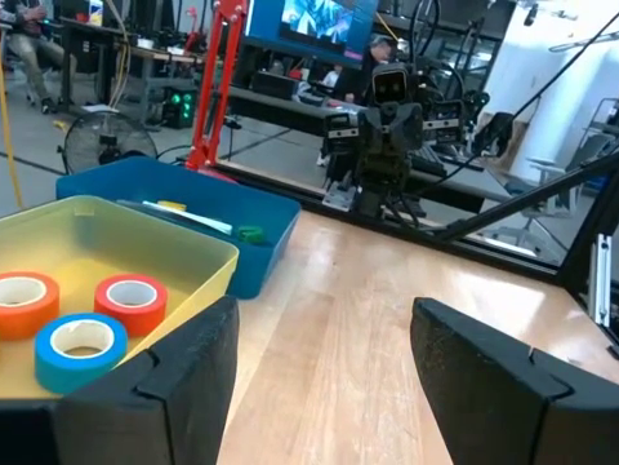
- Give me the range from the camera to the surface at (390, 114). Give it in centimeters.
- Its depth is about 57.3 centimeters.
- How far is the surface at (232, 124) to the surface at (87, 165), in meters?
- About 1.730 meters, straight-line.
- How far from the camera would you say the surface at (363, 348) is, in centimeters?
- Approximately 41.7 centimeters.
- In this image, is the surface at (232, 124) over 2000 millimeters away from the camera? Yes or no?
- No
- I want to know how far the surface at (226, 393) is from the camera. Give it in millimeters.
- The surface at (226, 393) sits about 89 millimeters away.
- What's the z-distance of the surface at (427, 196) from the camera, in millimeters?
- Roughly 1058 millimeters from the viewpoint.
